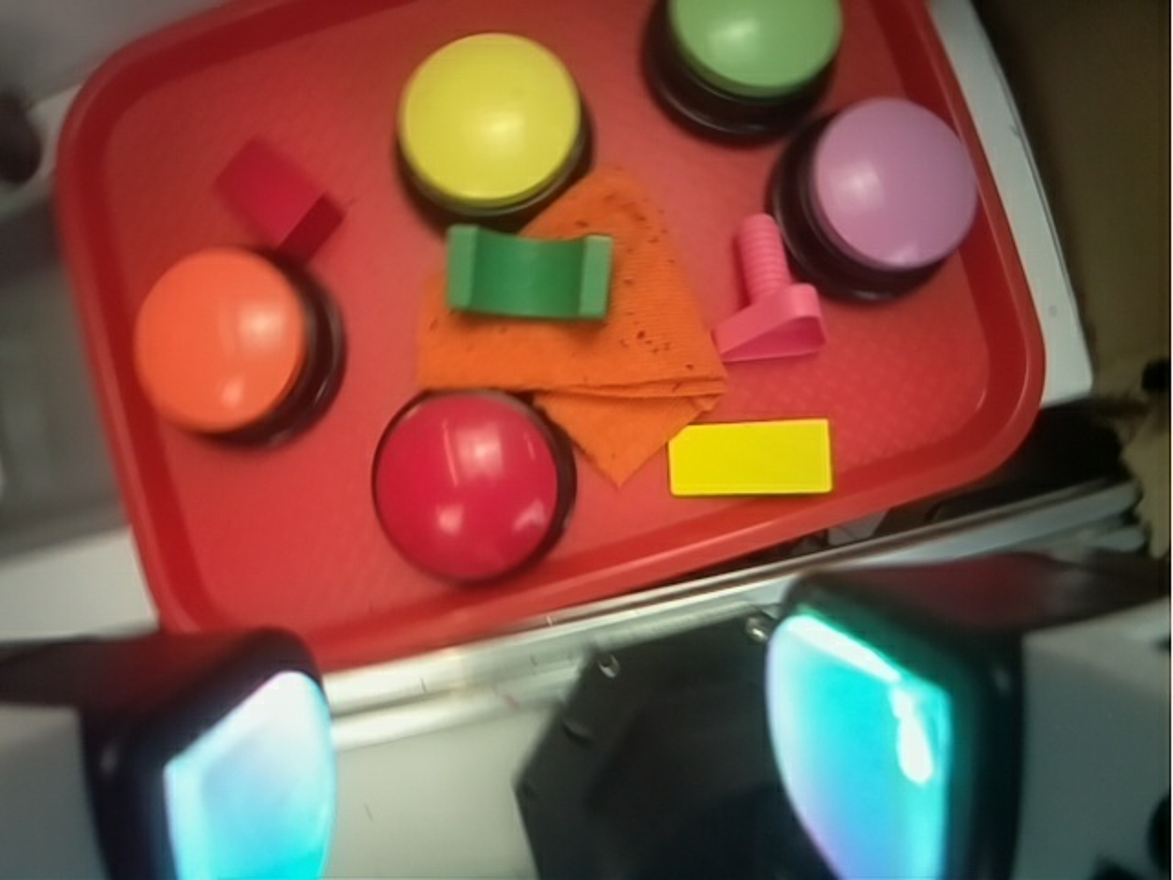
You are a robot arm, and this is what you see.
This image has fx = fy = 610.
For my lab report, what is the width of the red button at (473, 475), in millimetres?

81

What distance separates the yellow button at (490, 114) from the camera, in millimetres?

235

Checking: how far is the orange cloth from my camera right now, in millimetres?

246

